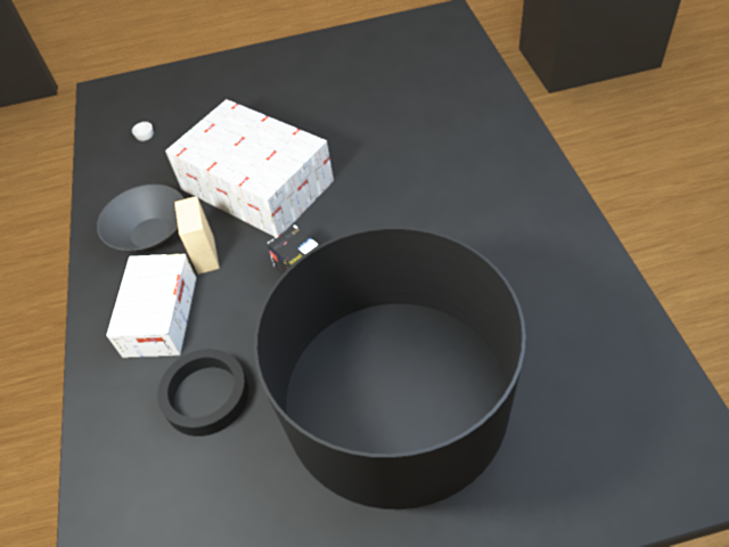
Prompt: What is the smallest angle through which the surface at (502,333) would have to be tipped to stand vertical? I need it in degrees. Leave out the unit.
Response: 2

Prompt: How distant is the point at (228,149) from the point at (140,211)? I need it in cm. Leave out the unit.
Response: 15.8

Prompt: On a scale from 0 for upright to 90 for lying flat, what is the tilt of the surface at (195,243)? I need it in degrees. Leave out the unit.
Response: 0

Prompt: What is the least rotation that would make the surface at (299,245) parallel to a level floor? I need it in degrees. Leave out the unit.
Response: 0

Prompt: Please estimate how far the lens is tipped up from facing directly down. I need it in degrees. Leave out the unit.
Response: 38

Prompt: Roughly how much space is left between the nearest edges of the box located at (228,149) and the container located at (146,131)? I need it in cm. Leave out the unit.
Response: 12.7

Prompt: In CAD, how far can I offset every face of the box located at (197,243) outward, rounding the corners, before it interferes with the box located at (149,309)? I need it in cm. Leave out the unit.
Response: 0.6

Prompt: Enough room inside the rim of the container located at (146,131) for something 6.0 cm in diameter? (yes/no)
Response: No.

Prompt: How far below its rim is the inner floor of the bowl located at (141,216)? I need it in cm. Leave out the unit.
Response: 3.4

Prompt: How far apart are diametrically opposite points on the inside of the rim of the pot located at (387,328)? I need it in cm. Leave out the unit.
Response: 25.2

